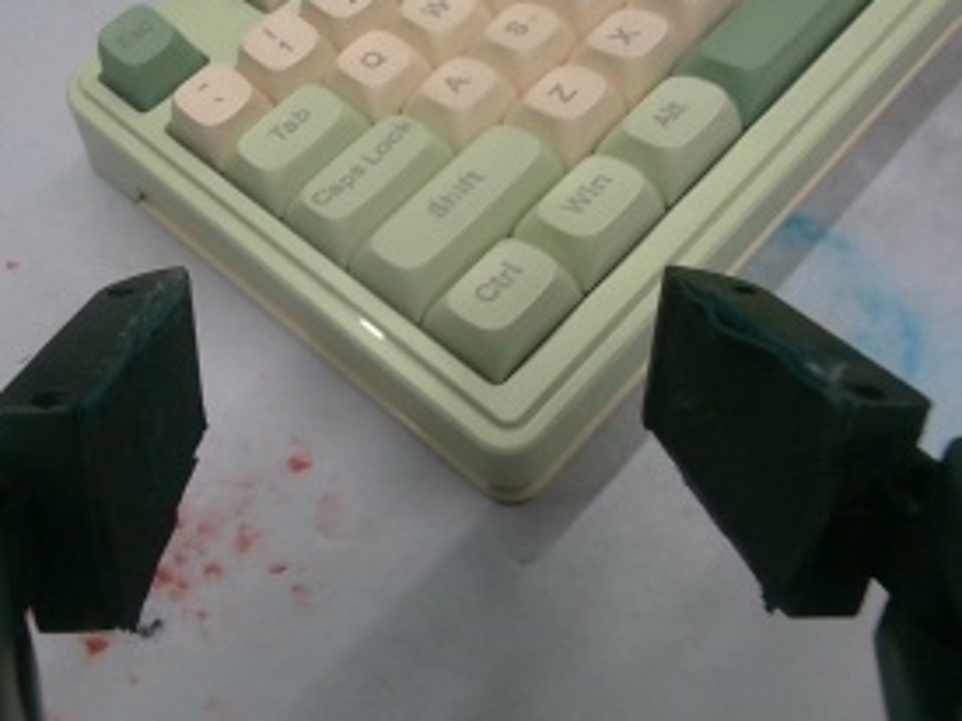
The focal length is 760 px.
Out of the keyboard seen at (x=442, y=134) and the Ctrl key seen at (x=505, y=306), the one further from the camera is the keyboard.
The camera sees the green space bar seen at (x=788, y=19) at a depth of 14.3 cm.
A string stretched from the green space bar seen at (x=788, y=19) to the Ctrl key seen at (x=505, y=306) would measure 8.2 cm.
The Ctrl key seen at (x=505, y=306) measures 2.2 cm across.
